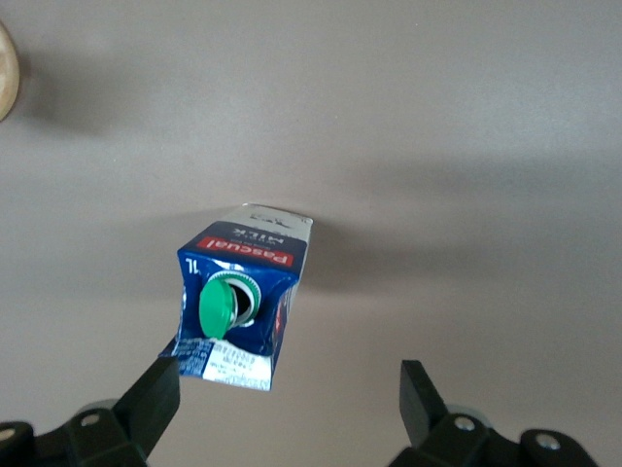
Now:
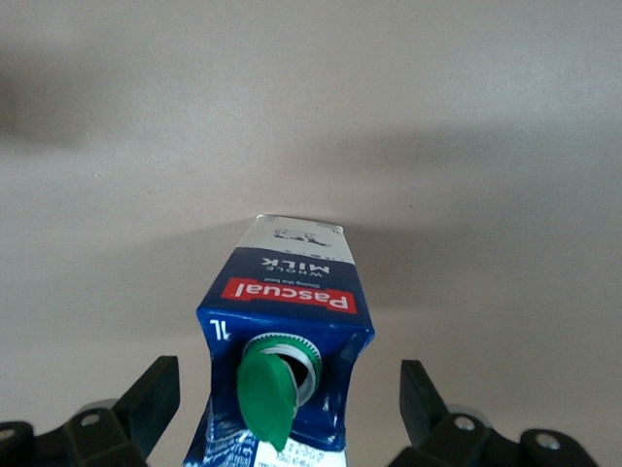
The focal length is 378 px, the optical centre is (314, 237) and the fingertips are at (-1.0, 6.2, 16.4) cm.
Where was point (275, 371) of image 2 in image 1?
[224, 292]
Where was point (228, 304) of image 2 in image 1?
[200, 250]
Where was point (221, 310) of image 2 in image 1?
[194, 253]
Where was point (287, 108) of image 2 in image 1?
[274, 118]
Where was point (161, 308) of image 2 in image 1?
[156, 274]
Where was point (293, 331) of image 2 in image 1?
[243, 271]
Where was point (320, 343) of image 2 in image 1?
[260, 282]
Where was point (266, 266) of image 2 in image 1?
[235, 233]
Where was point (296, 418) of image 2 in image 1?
[239, 333]
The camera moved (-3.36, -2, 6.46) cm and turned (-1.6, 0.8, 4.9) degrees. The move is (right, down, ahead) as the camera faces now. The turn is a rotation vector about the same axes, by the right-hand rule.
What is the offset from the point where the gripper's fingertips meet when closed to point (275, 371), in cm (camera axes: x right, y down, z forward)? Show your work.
Same point in image 1: (224, 292)
Lens distortion: small
With the camera's turn undone = (224, 292) rotated by (1.6, -0.8, -4.9) degrees = (223, 289)
Parallax in y = 289 - 371 = -82 px
Pixels from centre = 289 - 237 = 52 px
Depth = (focal length * move down - pixels from centre * move ahead) / parallax = (378 * (-2) - 52 * 6.46) / (-82) = (-756 - 335.92) / (-82) = -1091.92 / (-82) = 13.3 cm
Right of the camera = (x - centre x) * depth / focal length = (275 - 314) * 13.3 / 378 = -1.4 cm
Down from the camera = (y - centre y) * depth / focal length = (371 - 237) * 13.3 / 378 = 4.7 cm
Offset = (right, down, depth) - fingertips = (-1.4, 4.7, 13.3) - (-1.0, 6.2, 16.4) = (-0.4, -1.5, -3.1) cm
Would closing now pinch that exact spot? maybe
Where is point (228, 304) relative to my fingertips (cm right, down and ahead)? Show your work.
Same point in image 1: (200, 250)
Lens distortion: small
With the camera's turn undone = (200, 250) rotated by (1.6, -0.8, -4.9) degrees = (195, 249)
Parallax in y = 249 - 304 = -55 px
Pixels from centre = 249 - 237 = 12 px
Depth = (focal length * move down - pixels from centre * move ahead) / parallax = (378 * (-2) - 12 * 6.46) / (-55) = (-756 - 77.52) / (-55) = -833.52 / (-55) = 15.2 cm
Right of the camera = (x - centre x) * depth / focal length = (228 - 314) * 15.2 / 378 = -3.5 cm
Down from the camera = (y - centre y) * depth / focal length = (304 - 237) * 15.2 / 378 = 2.7 cm
Offset = (right, down, depth) - fingertips = (-3.5, 2.7, 15.2) - (-1.0, 6.2, 16.4) = (-2.5, -3.5, -1.2) cm
Would closing now pinch that exact spot? no
